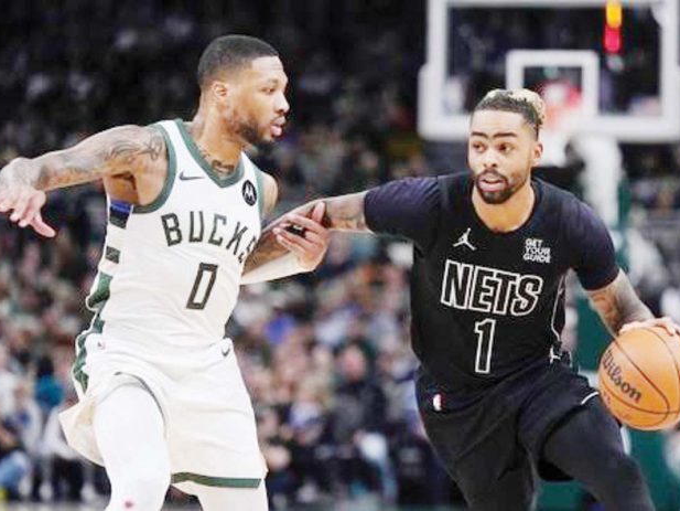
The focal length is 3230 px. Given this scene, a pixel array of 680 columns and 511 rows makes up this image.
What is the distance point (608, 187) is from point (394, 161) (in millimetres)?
17610

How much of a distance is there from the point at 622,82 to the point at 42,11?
78.8 ft

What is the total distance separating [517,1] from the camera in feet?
79.1

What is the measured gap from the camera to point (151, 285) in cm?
1226

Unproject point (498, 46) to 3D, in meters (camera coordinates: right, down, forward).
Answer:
(1.24, -1.63, 25.31)

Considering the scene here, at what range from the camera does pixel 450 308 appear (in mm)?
12873

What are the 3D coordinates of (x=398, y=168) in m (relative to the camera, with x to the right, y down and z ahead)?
(0.70, -1.04, 38.72)

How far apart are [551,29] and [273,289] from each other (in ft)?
31.9

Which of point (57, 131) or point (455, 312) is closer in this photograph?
point (455, 312)

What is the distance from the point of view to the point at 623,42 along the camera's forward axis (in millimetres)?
24194

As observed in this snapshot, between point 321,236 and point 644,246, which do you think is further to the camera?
point 644,246

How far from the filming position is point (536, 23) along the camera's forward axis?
25.1 metres

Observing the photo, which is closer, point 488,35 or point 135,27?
point 488,35

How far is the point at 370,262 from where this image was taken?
34186 mm

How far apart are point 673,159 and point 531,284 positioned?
90.8ft

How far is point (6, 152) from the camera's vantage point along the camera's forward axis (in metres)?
39.0

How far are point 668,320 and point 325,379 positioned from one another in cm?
1703

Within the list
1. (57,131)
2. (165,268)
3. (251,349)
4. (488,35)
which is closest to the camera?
(165,268)

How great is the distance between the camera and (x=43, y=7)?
47050 mm

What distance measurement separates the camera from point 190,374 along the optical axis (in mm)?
12182

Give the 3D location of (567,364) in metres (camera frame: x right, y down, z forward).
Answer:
(0.92, 0.44, 13.04)

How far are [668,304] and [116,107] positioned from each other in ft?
47.3

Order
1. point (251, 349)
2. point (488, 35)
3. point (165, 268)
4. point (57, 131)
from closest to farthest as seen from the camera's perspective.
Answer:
point (165, 268) < point (488, 35) < point (251, 349) < point (57, 131)
